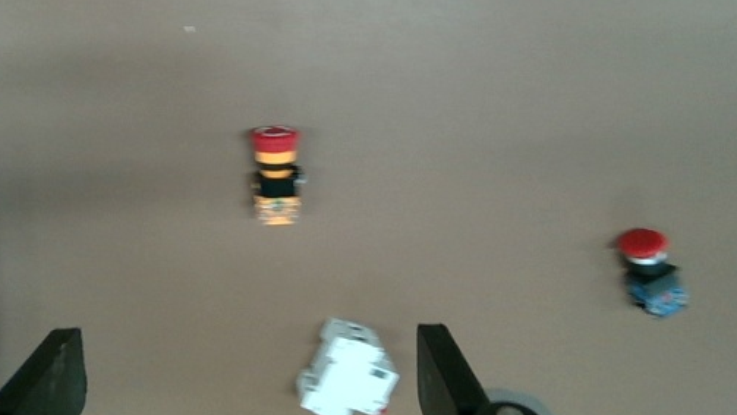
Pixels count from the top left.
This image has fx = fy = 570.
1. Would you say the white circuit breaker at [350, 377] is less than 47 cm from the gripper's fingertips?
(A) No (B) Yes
(B)
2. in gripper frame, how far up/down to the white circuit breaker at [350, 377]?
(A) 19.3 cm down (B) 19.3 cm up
(A)
